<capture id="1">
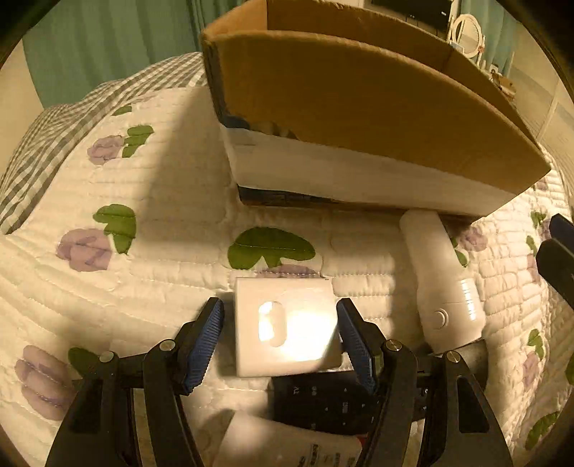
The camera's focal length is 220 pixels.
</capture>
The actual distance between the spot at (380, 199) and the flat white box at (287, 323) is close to 85 millimeters.
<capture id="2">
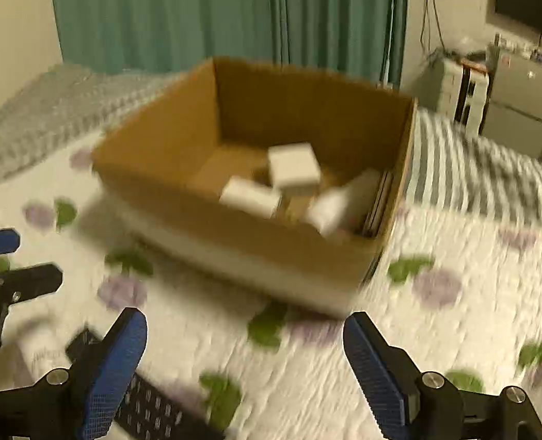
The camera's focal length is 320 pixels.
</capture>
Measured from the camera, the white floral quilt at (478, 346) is 199 millimeters away.
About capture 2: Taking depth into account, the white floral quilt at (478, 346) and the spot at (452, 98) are 1586 millimeters apart.
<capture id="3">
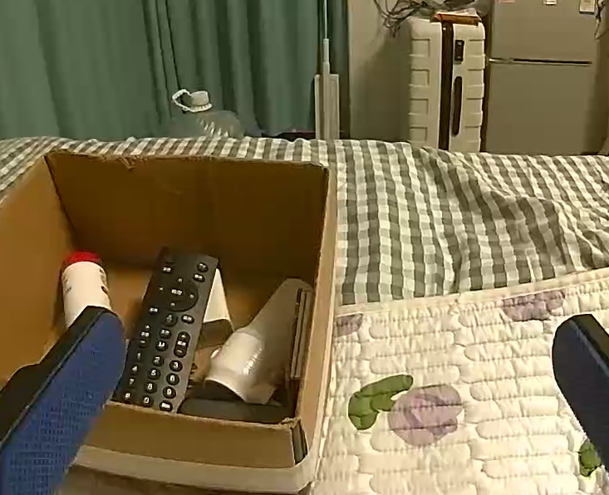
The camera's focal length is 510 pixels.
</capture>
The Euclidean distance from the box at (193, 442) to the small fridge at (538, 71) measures 1784 millimeters.
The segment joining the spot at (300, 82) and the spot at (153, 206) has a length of 1988 millimeters.
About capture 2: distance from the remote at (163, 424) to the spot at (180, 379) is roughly 41 millimeters
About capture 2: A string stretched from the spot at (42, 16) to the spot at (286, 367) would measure 1110 millimeters.
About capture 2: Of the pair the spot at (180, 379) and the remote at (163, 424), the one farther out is the spot at (180, 379).
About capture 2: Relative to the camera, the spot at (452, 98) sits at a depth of 1373 millimeters.
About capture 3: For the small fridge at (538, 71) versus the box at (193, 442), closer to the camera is the box.
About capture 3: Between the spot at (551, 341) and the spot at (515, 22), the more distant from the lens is the spot at (515, 22).
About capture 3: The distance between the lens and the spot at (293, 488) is 254 millimeters.
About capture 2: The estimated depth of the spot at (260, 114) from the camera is 348 millimeters.
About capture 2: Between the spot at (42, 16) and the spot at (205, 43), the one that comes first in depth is the spot at (42, 16).
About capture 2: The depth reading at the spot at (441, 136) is 399 millimeters.
